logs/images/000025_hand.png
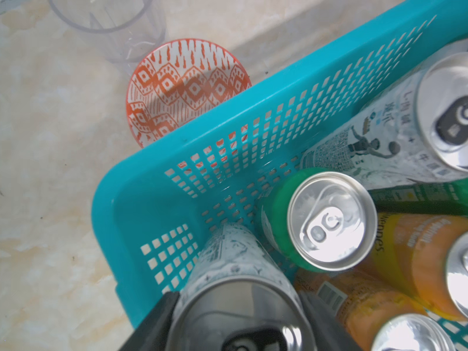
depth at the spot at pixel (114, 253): 11.6 centimeters
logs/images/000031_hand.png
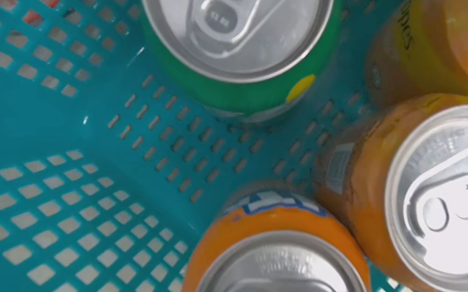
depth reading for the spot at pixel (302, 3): 9.6 centimeters
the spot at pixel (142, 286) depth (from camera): 16.3 centimeters
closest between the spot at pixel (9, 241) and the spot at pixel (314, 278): the spot at pixel (314, 278)
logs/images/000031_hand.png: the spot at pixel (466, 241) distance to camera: 9.5 centimeters
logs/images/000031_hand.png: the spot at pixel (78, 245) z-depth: 15.6 centimeters
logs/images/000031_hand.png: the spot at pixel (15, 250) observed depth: 14.0 centimeters
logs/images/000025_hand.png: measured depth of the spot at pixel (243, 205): 22.3 centimeters
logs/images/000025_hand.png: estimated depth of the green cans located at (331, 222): 11.1 centimeters
